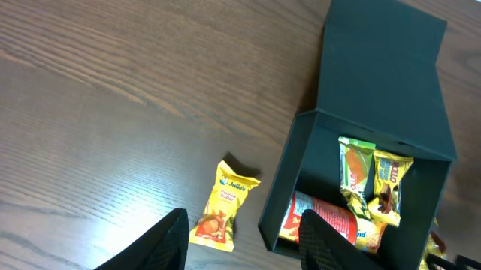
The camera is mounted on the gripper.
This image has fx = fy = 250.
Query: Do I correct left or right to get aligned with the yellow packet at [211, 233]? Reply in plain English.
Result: Compared with the jaws, the yellow packet at [211, 233] is off to the left.
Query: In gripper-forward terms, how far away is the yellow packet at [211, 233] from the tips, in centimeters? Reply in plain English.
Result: The remaining forward travel before the fingers are even with the yellow packet at [211, 233] is 17.0 centimeters.
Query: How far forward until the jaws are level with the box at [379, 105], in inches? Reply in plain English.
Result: Ignoring sideways offset, the box at [379, 105] is ahead of the fingertips along the gripper's axis by 9.3 inches.
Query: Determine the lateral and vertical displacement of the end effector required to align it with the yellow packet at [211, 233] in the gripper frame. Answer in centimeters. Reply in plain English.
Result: In the gripper's own frame, pointing the fingers straight at the yellow packet at [211, 233] calls for a shift of 4.2 centimeters left and 19.7 centimeters down.
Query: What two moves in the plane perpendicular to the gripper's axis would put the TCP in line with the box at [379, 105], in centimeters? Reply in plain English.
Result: The in-plane displacement from the gripper axis to the box at [379, 105] amounts to 18.3 centimeters right and 3.4 centimeters down.
